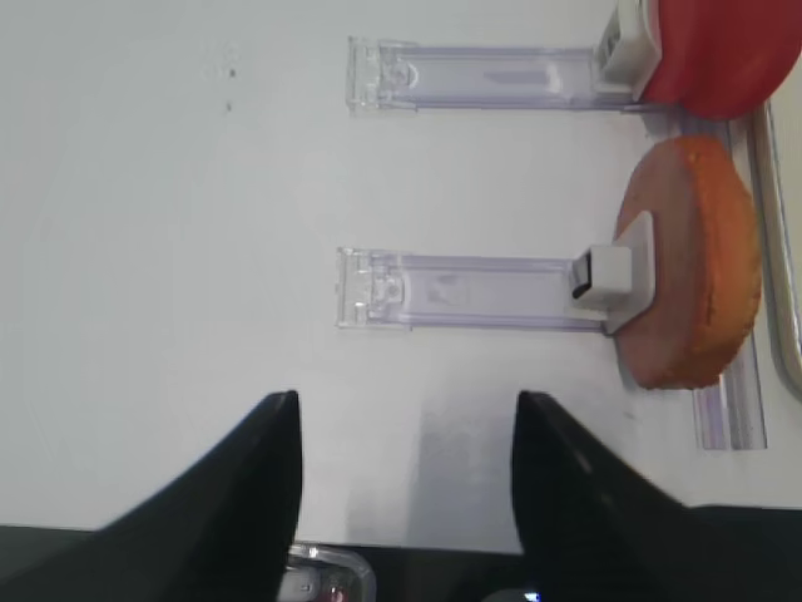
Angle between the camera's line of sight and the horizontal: 77 degrees
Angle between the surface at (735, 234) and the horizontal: 2 degrees
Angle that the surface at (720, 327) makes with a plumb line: 47 degrees
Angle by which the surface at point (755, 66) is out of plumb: 22 degrees
